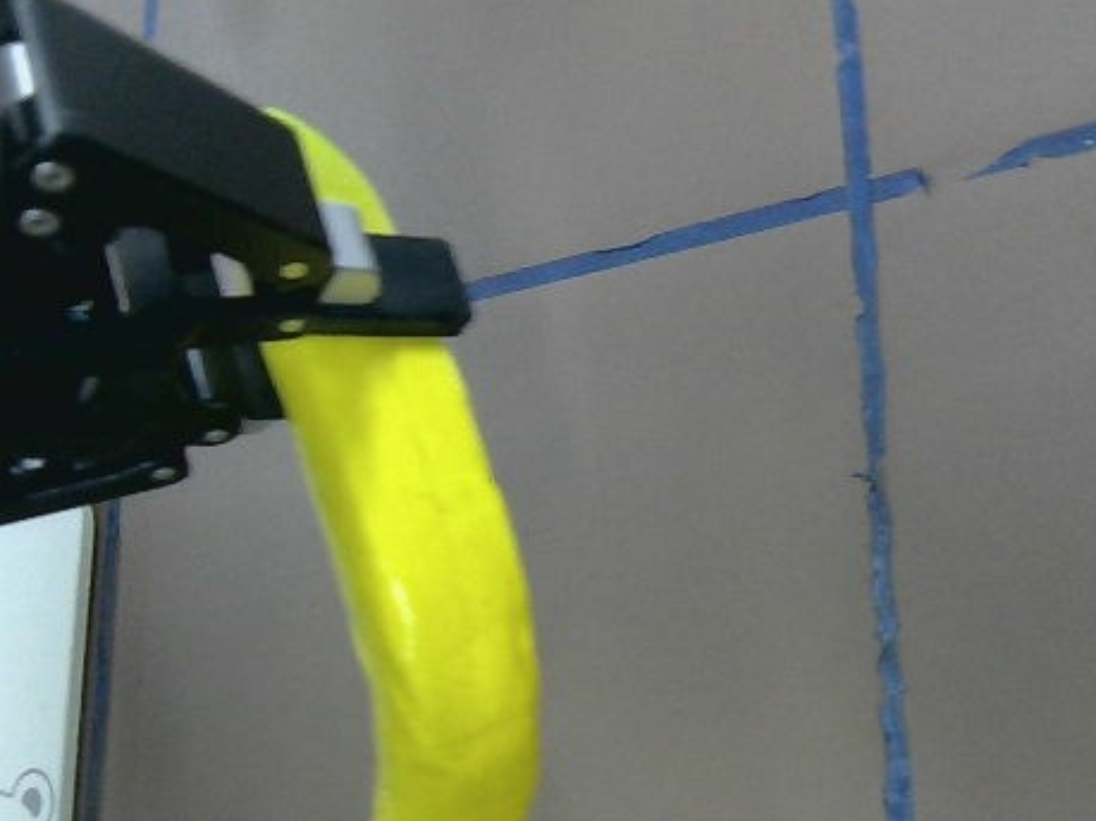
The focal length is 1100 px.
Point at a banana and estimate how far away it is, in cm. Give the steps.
Location: (407, 497)
Edge pixels: (349, 619), (525, 584)
Size in pixels = sqrt((525 - 349)^2 + (619 - 584)^2) = 179 px
True size: about 4.0 cm
Distance from the camera = focal length * true size / size in pixels = 1100 * 4.0 / 179 = 24.6 cm
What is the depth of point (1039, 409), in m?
0.376
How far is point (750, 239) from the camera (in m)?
0.437
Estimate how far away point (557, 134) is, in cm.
48.9
